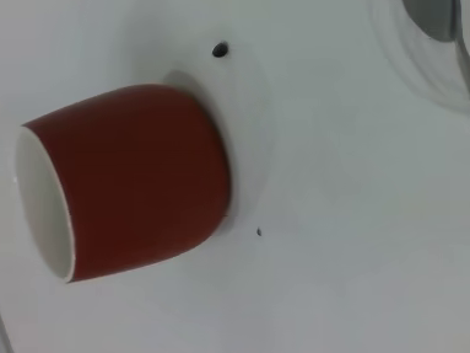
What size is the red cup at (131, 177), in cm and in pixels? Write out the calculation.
True span ≈ 11.1 cm
Opposite edges: (25, 213), (222, 147)
Apparent span = √((222 - 25)² + (213 - 147)²) = 208 px
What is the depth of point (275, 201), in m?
0.353
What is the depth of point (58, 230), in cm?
38.5
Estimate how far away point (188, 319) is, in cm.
46.9
